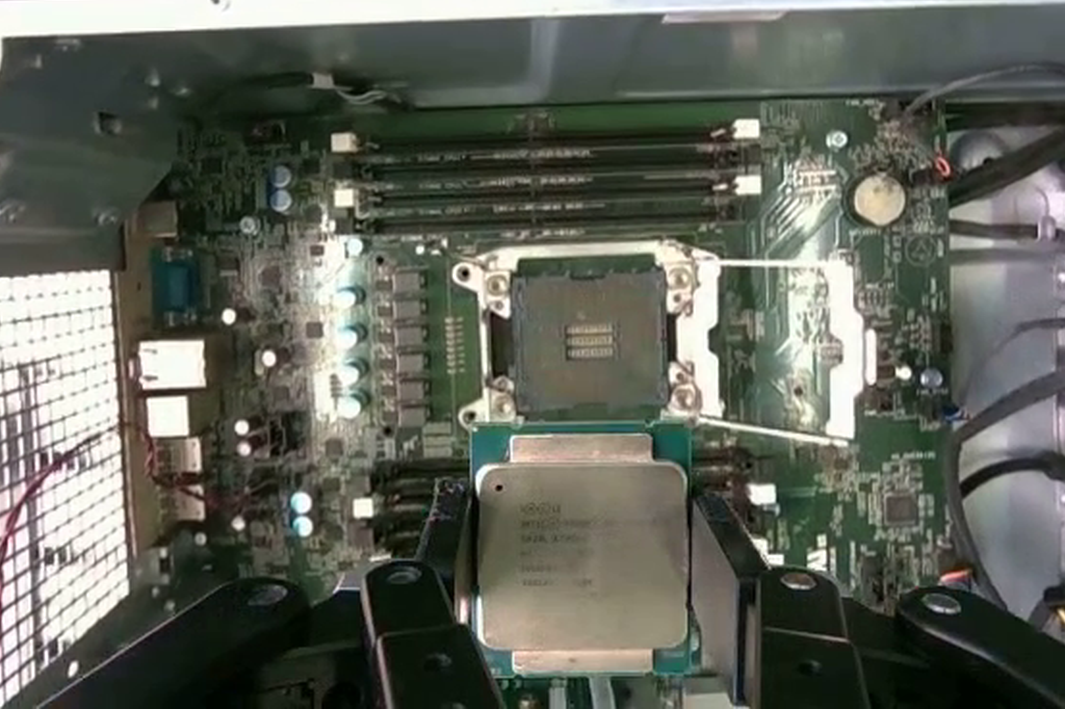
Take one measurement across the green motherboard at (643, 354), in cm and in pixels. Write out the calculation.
Real size ~ 27.9 cm
Opposite edges: (232, 354), (948, 354)
Size in pixels = 948 - 232 = 716 px
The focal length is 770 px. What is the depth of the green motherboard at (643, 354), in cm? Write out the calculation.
Depth = focal length * real size / size in pixels = 770 * 27.9 / 716 = 30.0 cm
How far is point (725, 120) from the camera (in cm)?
29.4
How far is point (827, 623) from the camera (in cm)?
9.5
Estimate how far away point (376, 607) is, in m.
0.10
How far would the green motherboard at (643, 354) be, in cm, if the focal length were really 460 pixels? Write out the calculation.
Depth = focal length * real size / size in pixels = 460 * 27.9 / 716 = 17.9 cm
